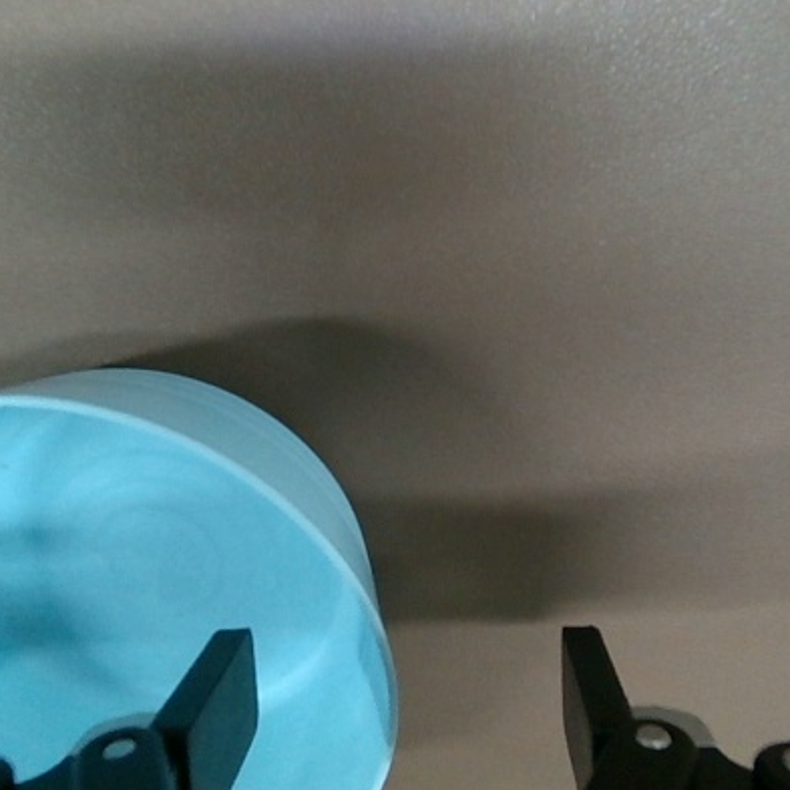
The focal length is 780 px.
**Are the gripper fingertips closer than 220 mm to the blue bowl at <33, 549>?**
yes

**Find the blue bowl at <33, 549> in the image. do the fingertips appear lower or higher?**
lower

